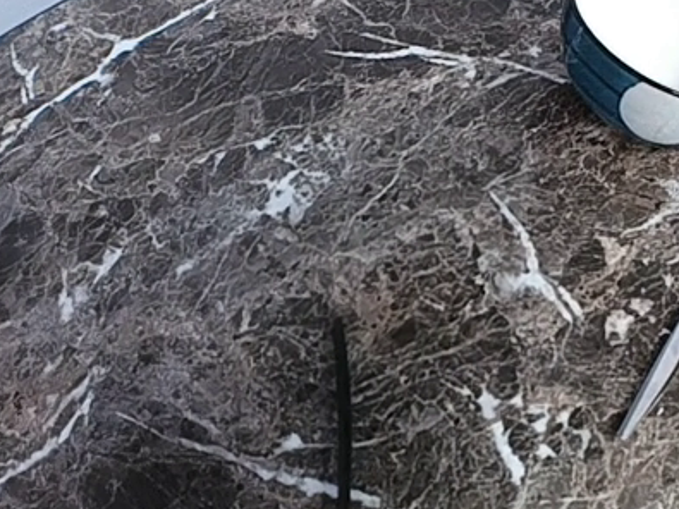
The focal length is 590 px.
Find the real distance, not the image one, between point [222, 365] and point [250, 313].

25 millimeters

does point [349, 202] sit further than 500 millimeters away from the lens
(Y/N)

N

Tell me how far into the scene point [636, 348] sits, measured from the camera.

224 millimeters

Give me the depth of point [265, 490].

217 millimeters

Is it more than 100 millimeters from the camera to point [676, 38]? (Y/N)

Y

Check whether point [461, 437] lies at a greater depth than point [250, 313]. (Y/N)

N

